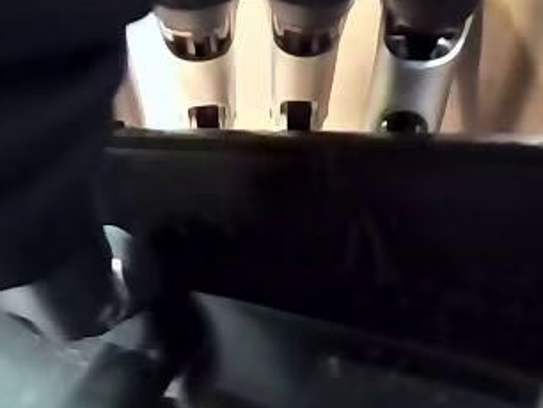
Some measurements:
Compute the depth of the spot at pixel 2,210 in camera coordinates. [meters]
That's 0.071 m.
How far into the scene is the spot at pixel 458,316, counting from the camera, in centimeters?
Maybe 10.2 cm.
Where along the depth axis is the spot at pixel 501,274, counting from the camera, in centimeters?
Approximately 9.5 cm.
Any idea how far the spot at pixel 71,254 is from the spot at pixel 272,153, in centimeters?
The distance is about 4.1 cm.
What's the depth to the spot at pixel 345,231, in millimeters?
107 mm, roughly.
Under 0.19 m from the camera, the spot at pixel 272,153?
yes
